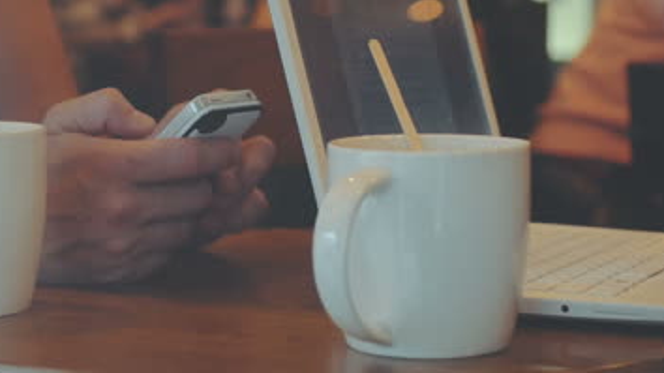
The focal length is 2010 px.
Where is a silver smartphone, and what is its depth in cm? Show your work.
Position in the image: (214, 115)
Endpoints: (156, 135), (261, 105)
Apparent size = √((261 − 156)² + (135 − 105)²) = 109 px
Physical size ≈ 6.1 cm
Depth = focal length × physical size ÷ apparent size = 2010 × 6.1 ÷ 109 = 112.5 cm
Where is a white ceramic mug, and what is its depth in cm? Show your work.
Position in the image: (424, 242)
Endpoints: (394, 355), (452, 135)
Apparent size = √((452 − 394)² + (355 − 135)²) = 228 px
Physical size ≈ 10.8 cm
Depth = focal length × physical size ÷ apparent size = 2010 × 10.8 ÷ 228 = 95.2 cm
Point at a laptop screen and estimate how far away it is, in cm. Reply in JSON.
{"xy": [387, 12], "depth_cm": 120.4}
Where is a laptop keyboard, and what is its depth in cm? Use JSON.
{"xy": [601, 259], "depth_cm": 117.2}
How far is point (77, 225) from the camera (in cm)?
116.9
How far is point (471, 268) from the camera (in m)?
0.964
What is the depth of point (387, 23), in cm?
120.1
